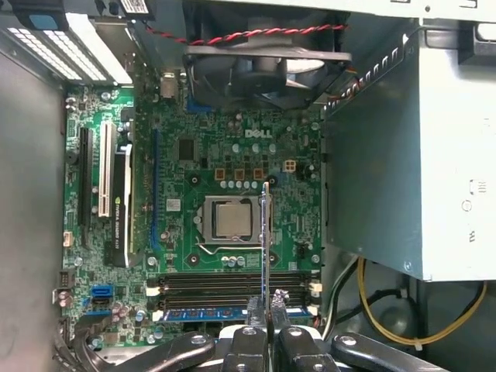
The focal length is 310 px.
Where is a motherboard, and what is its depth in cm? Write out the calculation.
Position in the image: (166, 173)
Opposite edges: (64, 207), (320, 218)
Apparent size = sqrt((320 - 64)^2 + (218 - 207)^2) = 256 px
Physical size ≈ 24.4 cm
Distance from the camera = focal length * physical size / apparent size = 310 * 24.4 / 256 = 29.5 cm
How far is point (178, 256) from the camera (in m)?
0.29
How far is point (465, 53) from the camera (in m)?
0.17
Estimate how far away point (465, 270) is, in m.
0.17
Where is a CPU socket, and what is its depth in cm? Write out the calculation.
Position in the image: (229, 221)
Opposite edges: (228, 196), (228, 242)
Apparent size = 242 - 196 = 46 px
Physical size ≈ 4.4 cm
Distance from the camera = focal length * physical size / apparent size = 310 * 4.4 / 46 = 29.7 cm
